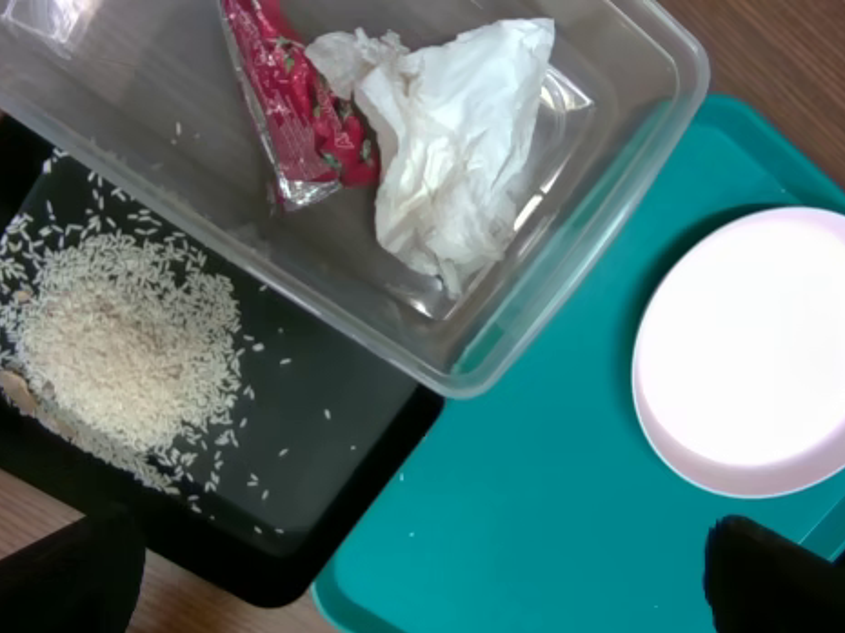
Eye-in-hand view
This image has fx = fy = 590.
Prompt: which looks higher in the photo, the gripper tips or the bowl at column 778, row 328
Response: The bowl at column 778, row 328

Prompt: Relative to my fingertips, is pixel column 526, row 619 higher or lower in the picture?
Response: Lower

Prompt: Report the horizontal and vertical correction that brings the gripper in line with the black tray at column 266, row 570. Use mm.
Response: Left: 106 mm, down: 240 mm

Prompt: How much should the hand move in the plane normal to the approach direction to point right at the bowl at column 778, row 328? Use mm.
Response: Right: 228 mm, down: 95 mm

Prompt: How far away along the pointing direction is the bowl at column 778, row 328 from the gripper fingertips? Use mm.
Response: 273 mm

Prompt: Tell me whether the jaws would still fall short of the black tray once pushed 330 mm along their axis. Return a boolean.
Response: False

